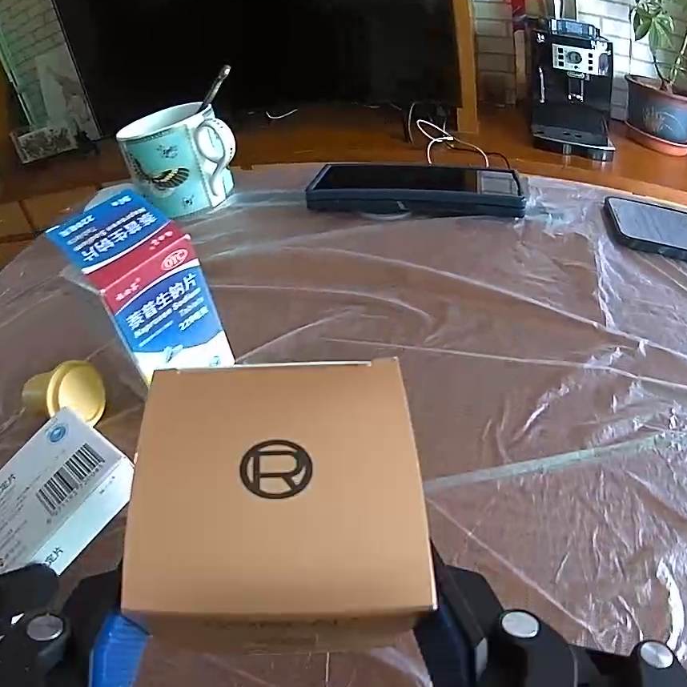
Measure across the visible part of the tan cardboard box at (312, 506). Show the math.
Actual size: about 5.8 cm
Edge pixels: (128, 515), (423, 501)
Size in pixels = sqrt((423 - 128)^2 + (515 - 501)^2) = 295 px
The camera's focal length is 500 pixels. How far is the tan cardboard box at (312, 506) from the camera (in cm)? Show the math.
Depth = focal length * actual size / size in pixels = 500 * 5.8 / 295 = 9.8 cm
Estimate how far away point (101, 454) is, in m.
0.171
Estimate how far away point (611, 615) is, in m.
0.136
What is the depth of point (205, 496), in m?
0.096
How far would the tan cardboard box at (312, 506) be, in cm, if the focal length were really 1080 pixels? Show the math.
Depth = focal length * actual size / size in pixels = 1080 * 5.8 / 295 = 21.2 cm
